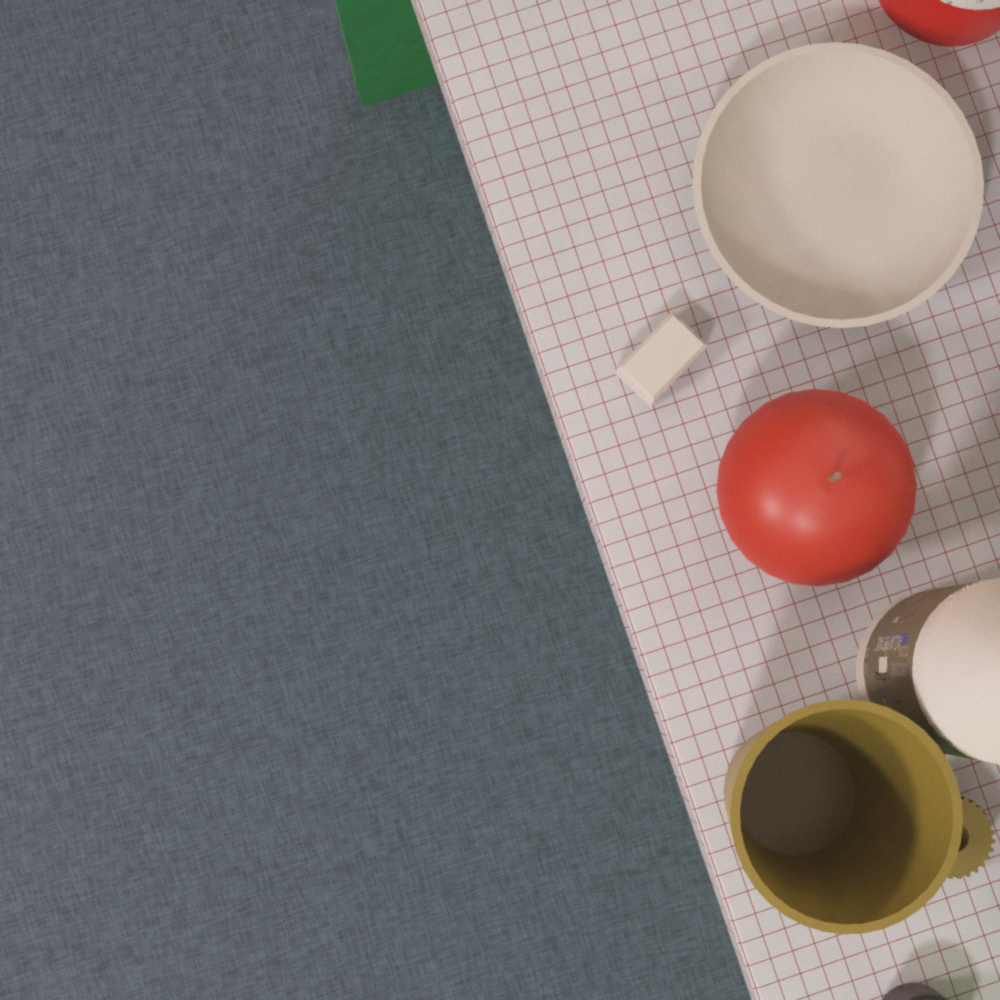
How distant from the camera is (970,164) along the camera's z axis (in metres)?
0.671

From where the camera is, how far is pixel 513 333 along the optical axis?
5.174 ft

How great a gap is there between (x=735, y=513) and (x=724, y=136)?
0.145 metres

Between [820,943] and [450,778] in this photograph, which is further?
[450,778]

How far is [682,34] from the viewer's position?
2.293ft

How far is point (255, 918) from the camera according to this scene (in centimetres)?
153.3

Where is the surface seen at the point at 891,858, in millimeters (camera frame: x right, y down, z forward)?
(129, 118, 608)

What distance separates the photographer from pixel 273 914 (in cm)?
153.3

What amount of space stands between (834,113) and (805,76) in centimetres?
1.9

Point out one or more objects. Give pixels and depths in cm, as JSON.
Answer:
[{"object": "bowl", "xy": [838, 185], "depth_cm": 69.0}, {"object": "cup", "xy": [844, 815], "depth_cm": 66.9}]

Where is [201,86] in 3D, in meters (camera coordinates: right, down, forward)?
(-0.259, -0.359, 1.597)

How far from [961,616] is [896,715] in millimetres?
37

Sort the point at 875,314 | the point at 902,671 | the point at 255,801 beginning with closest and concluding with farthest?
the point at 902,671 → the point at 875,314 → the point at 255,801

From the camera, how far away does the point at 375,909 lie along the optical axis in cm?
153.3

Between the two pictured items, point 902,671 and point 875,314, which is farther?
point 875,314

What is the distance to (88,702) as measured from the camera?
1549mm

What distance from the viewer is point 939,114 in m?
0.676

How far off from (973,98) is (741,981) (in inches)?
39.29
